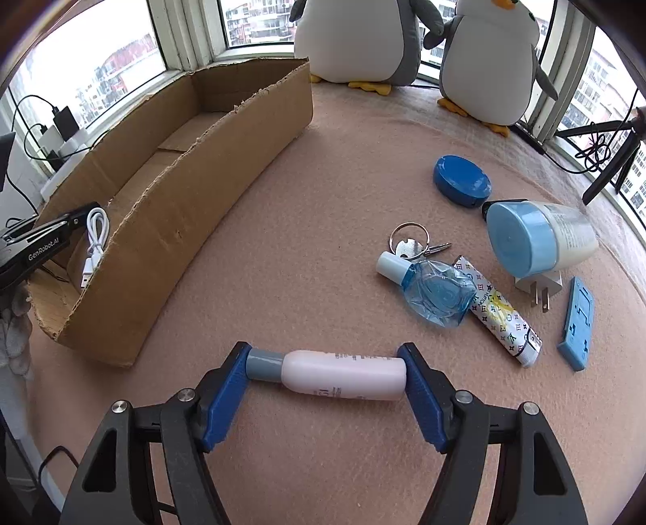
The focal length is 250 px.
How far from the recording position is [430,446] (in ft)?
0.325

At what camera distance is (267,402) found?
0.367 ft

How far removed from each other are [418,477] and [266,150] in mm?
224

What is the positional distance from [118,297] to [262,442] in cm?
10.0

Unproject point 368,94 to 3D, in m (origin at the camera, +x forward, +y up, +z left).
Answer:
(0.245, 0.232, -0.056)

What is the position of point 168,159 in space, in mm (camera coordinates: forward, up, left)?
(192, 120, 154)

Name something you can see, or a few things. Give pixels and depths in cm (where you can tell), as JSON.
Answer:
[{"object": "round blue case", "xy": [462, 175], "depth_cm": 15.9}, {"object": "clear blue bottle", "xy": [436, 292]}, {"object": "blue-lidded jar", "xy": [537, 238], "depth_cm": 8.7}, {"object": "pink bottle", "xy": [343, 375], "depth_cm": 9.8}, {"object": "white plug", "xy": [539, 284]}, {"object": "coiled white cable", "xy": [94, 238]}]

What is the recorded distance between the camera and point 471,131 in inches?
8.55

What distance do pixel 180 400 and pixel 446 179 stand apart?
0.657 feet

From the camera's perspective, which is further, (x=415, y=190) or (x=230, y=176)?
(x=415, y=190)

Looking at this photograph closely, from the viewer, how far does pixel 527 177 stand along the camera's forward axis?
0.599ft

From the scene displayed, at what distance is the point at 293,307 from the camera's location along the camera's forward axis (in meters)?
0.133

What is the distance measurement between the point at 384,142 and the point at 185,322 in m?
0.210

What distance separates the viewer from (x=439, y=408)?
0.067 m

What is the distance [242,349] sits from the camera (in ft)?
0.343

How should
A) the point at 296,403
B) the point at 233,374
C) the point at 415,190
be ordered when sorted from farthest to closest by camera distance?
the point at 415,190 > the point at 296,403 > the point at 233,374

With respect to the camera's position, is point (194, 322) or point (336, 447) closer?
point (336, 447)

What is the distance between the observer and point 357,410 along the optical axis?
0.360 ft
